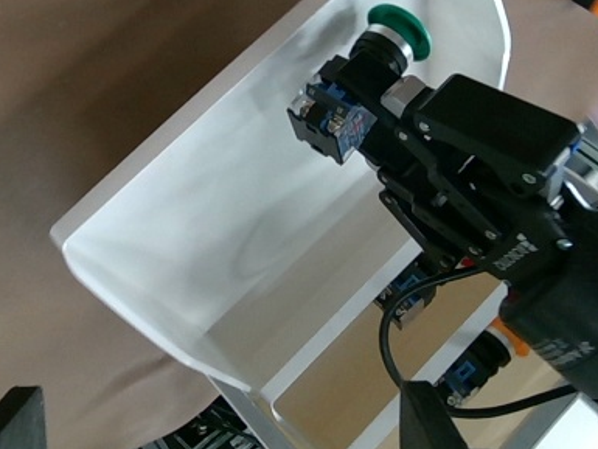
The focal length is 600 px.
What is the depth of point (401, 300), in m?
0.417
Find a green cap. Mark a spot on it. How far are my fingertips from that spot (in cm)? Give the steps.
Where the fingertips would meet: at (226, 397), depth: about 16.4 cm
Green cap: at (385, 14), depth: about 30.2 cm
Ahead = object depth - fingertip depth = 30.2 - 16.4 = 13.8 cm
Right of the fingertips: about 7.1 cm
Down from the fingertips: about -14.0 cm
Distance = sqrt(ahead^2 + right^2 + down^2) = sqrt(13.8^2 + 7.1^2 + (-14.0)^2) = 20.9 cm
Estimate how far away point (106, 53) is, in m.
0.329
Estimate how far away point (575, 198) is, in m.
0.274
